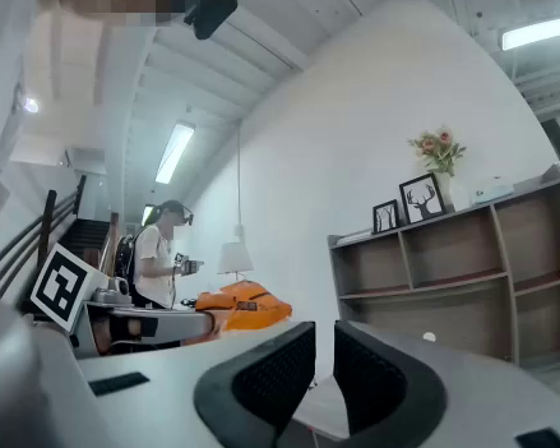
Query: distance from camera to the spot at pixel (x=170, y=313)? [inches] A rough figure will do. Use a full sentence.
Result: In this image, the depth of the spot at pixel (x=170, y=313) is roughly 7in.
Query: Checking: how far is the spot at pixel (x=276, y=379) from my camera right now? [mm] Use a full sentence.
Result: In this image, the depth of the spot at pixel (x=276, y=379) is roughly 70mm.
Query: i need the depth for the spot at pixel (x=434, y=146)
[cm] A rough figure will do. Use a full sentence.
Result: The distance from the camera to the spot at pixel (x=434, y=146) is 47cm.
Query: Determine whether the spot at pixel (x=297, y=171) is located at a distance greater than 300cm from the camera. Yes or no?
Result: no
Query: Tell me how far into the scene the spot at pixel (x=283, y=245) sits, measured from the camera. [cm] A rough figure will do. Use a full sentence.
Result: The estimated depth of the spot at pixel (x=283, y=245) from the camera is 126cm.
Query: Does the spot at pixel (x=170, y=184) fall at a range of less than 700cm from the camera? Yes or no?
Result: yes
